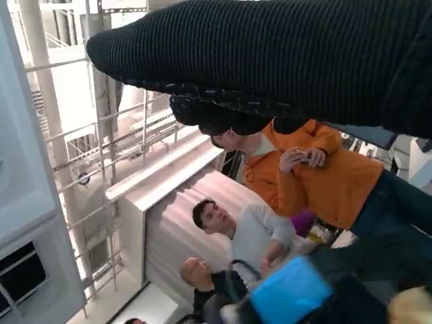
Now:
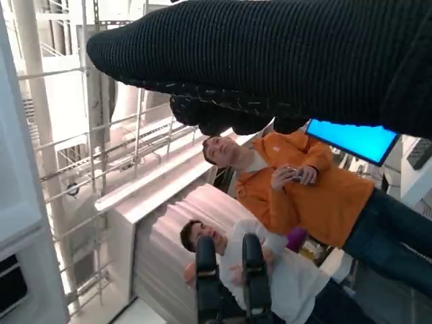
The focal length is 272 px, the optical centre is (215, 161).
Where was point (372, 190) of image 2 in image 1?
[381, 171]
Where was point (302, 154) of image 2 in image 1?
[310, 136]
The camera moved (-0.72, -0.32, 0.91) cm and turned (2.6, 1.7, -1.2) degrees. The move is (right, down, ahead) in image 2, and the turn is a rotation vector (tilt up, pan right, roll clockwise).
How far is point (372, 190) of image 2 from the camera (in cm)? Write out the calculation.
In image 1: (381, 171)
Lens distortion: small
With the camera's turn undone = (381, 171) rotated by (-2.6, -1.7, 1.2) degrees = (370, 186)
Shift in y = 186 - 190 = -4 px, too small to triangulate
Estimated depth ≈ 109.9 cm
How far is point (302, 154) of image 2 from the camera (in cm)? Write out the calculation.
In image 1: (310, 136)
Lens distortion: small
With the camera's turn undone = (310, 136) rotated by (-2.6, -1.7, 1.2) degrees = (301, 150)
Shift in y = 150 - 154 = -4 px, too small to triangulate
Estimated depth ≈ 117.5 cm
